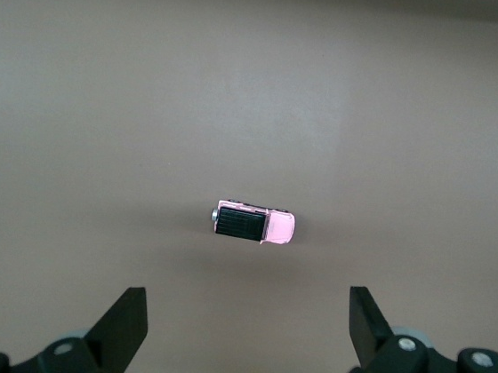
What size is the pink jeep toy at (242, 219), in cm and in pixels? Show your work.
Real size ≈ 12.8 cm
Opposite edges: (213, 214), (293, 230)
Size in the image = sqrt((293 - 213)^2 + (230 - 214)^2) = 82 px
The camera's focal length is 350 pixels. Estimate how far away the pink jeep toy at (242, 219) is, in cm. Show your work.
Depth = focal length * real size / size in the image = 350 * 12.8 / 82 = 54.6 cm
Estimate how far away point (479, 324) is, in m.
0.591
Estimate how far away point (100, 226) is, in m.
0.563
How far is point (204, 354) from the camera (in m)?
0.576
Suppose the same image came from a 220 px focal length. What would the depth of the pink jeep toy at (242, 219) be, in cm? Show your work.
Depth = focal length * real size / size in the image = 220 * 12.8 / 82 = 34.3 cm
